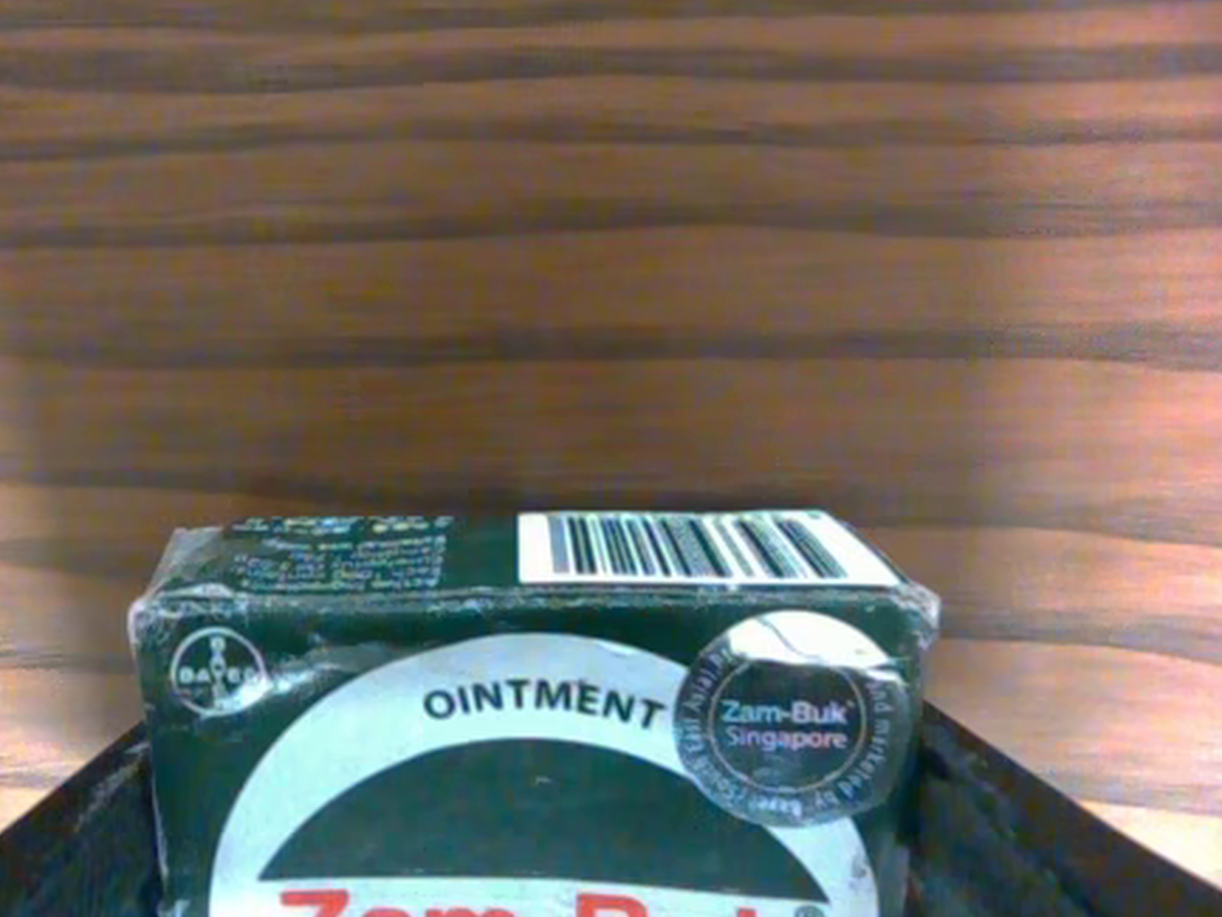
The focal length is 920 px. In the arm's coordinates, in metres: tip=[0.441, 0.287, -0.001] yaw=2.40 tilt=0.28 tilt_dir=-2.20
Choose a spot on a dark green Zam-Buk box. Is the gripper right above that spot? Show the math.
Dark green Zam-Buk box: at (534, 729)
Where the gripper would land: (503, 769)
Gap right in the picture ≈ 0.003 m
Gap up in the picture ≈ 0.016 m
Picture right, in the arm's axes = (cos(yaw), sin(yaw)) = (cos(2.40), sin(2.40)) = (-0.737, 0.675)
Picture up, in the arm's axes = (-sin(yaw), cos(yaw)) = (-0.675, -0.737)
Move = gap right * picture right + gap up * picture up = 0.003 * (-0.737, 0.675) + 0.016 * (-0.675, -0.737) = (-0.013, -0.010) m
Target = tip + move = (0.441, 0.287) + (-0.013, -0.010) = (0.428, 0.277) m
Distance to move = sqrt((-0.013)^2 + (-0.010)^2) = 0.016 m
Lined up (within 0.02 m)? 0.016 < 0.02, so yes
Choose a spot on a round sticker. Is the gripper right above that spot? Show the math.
Round sticker: at (791, 729)
Where the gripper would land: (503, 769)
Gap right in the picture ≈ 0.022 m
Gap up in the picture ≈ 0.016 m
Picture right, in the arm's axes = (cos(yaw), sin(yaw)) = (cos(2.40), sin(2.40)) = (-0.737, 0.675)
Picture up, in the arm's axes = (-sin(yaw), cos(yaw)) = (-0.675, -0.737)
Move = gap right * picture right + gap up * picture up = 0.022 * (-0.737, 0.675) + 0.016 * (-0.675, -0.737) = (-0.027, 0.003) m
Target = tip + move = (0.441, 0.287) + (-0.027, 0.003) = (0.414, 0.290) m
Distance to move = sqrt((-0.027)^2 + 0.003^2) = 0.027 m
Lined up (within 0.02 m)? 0.027 >= 0.02, so no
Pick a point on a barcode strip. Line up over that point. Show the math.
Barcode strip: at (749, 548)
Where the gripper would land: (503, 769)
Gap right in the picture ≈ 0.021 m
Gap up in the picture ≈ 0.027 m
Picture right, in the arm's axes = (cos(yaw), sin(yaw)) = (cos(2.40), sin(2.40)) = (-0.737, 0.675)
Picture up, in the arm's axes = (-sin(yaw), cos(yaw)) = (-0.675, -0.737)
Move = gap right * picture right + gap up * picture up = 0.021 * (-0.737, 0.675) + 0.027 * (-0.675, -0.737) = (-0.034, -0.006) m
Target = tip + move = (0.441, 0.287) + (-0.034, -0.006) = (0.407, 0.281) m
Distance to move = sqrt((-0.034)^2 + (-0.006)^2) = 0.035 m
Lined up to begin with (within 0.02 m)? 0.035 >= 0.02, so no
